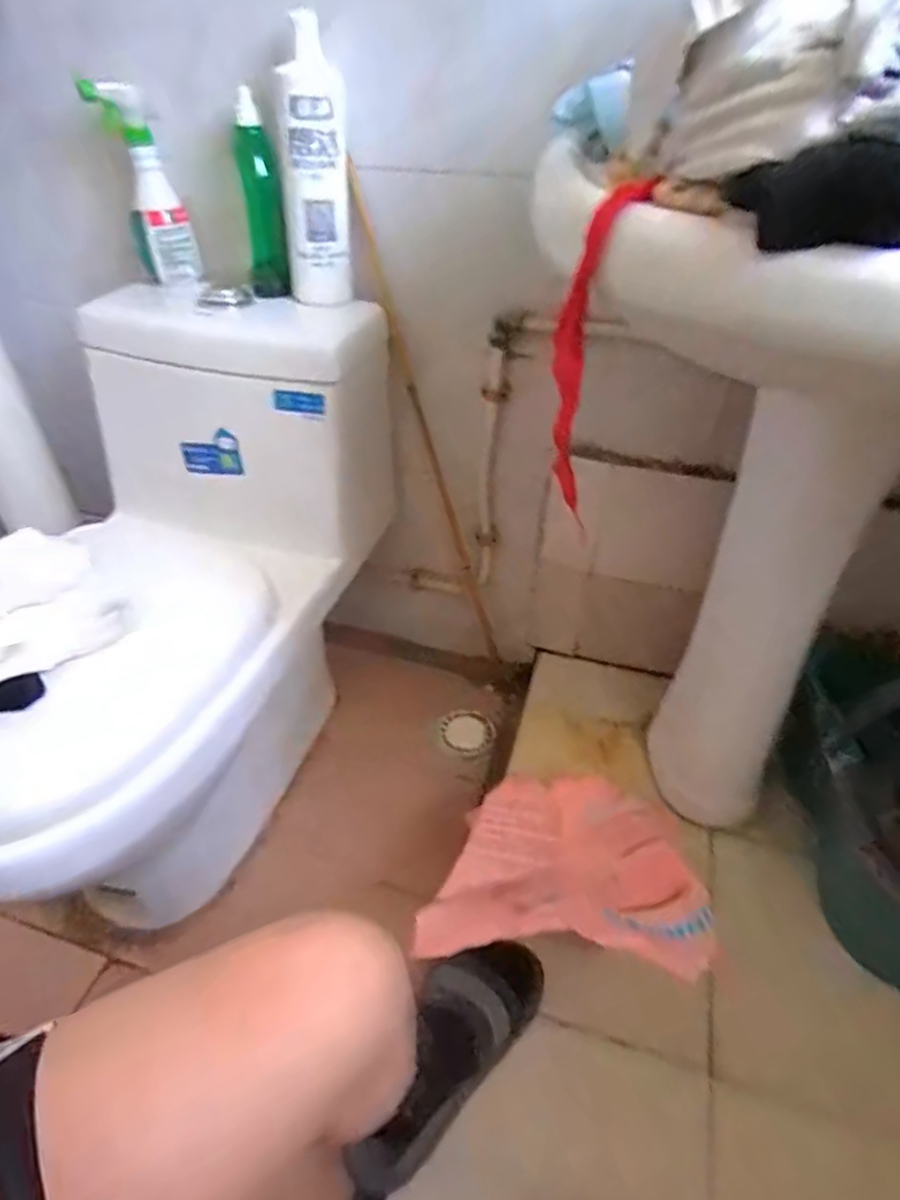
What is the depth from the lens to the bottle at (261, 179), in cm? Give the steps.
Opposite edges: (245, 85), (275, 298)
Real span parallel to the image plane ≈ 26.2 cm
Span in the image = √((275 - 245)² + (298 - 85)²) = 215 px
Focal length ≈ 650 px
Distance = focal length · real span / span in the image = 650 · 26.2 / 215 = 79.2 cm
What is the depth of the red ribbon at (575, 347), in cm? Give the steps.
Opposite edges: (651, 177), (571, 513)
Real span parallel to the image plane ≈ 24.0 cm
Span in the image = √((651 - 571)² + (513 - 177)²) = 345 px
Distance = focal length · real span / span in the image = 650 · 24.0 / 345 = 45.2 cm
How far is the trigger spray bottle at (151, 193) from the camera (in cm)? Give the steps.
Opposite edges: (107, 82), (181, 283)
Real span parallel to the image plane ≈ 26.9 cm
Span in the image = √((181 - 107)² + (283 - 82)²) = 214 px
Distance = focal length · real span / span in the image = 650 · 26.9 / 214 = 81.7 cm
